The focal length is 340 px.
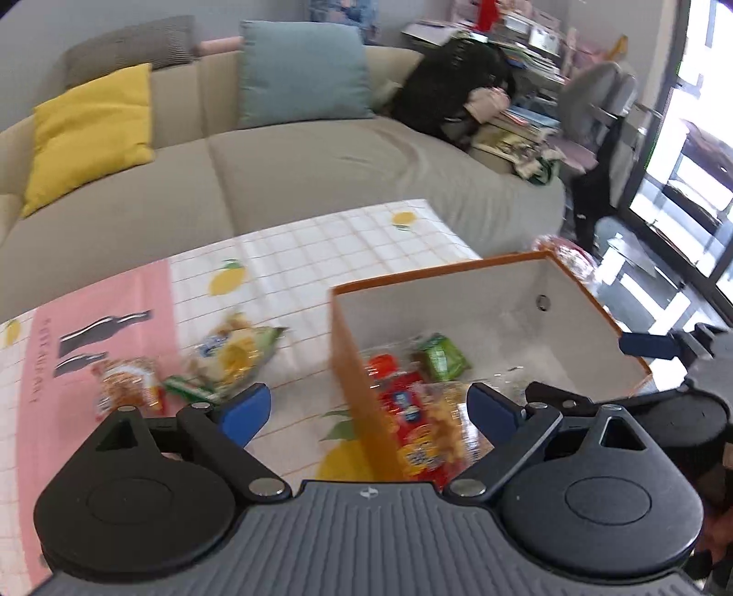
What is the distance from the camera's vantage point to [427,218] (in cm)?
64.9

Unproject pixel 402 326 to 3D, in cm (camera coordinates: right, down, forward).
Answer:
(3.9, 2.3, 39.7)

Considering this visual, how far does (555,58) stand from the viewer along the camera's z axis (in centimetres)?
130.3

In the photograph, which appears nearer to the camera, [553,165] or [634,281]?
[553,165]

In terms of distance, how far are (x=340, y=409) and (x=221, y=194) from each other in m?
0.557

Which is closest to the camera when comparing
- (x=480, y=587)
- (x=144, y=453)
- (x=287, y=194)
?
(x=480, y=587)

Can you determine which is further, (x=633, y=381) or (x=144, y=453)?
(x=633, y=381)

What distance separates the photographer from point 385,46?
1216 millimetres

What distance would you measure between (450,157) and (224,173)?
0.600m

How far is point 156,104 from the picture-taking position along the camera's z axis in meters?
0.807

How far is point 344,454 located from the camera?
12.60 inches

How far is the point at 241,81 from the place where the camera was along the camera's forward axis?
0.874 m

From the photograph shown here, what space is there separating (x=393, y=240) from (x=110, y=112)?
3.000 feet

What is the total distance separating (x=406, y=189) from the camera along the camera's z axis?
0.730m

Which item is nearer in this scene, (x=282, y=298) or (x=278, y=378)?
(x=278, y=378)

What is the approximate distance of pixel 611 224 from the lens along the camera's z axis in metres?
1.674

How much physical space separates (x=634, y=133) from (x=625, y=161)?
0.123m

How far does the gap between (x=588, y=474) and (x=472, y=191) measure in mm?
860

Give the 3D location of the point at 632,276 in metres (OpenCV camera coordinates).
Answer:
(1.530, -0.177, 1.545)

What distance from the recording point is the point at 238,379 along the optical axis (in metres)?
0.324

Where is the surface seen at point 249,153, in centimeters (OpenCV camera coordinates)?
(-30.9, -39.8, 78.8)

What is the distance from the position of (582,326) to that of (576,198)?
0.997 m

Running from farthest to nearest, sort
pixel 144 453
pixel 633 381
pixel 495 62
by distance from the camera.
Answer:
pixel 495 62 > pixel 633 381 > pixel 144 453
